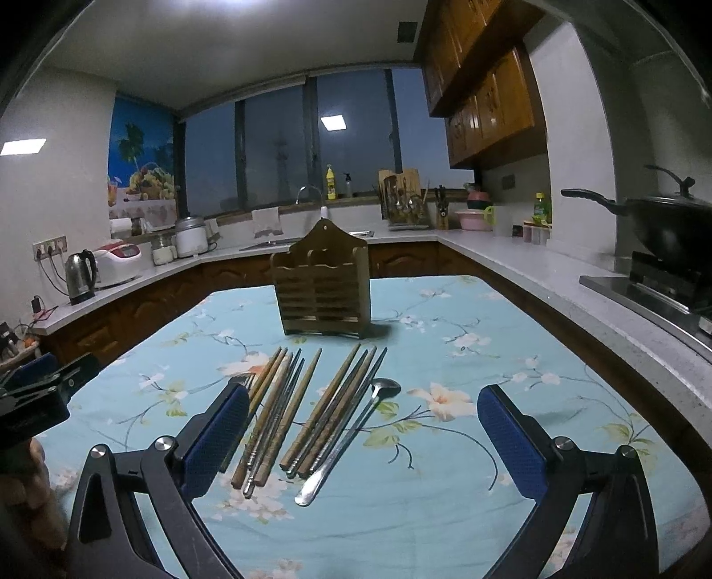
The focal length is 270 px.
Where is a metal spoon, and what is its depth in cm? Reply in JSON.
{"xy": [350, 437], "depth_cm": 23.0}
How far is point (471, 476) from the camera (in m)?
0.170
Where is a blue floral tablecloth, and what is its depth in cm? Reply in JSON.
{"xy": [446, 468], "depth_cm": 18.3}
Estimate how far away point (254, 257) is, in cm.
150.7
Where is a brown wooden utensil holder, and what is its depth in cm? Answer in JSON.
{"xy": [321, 286], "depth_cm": 42.2}
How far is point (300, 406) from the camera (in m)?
0.279
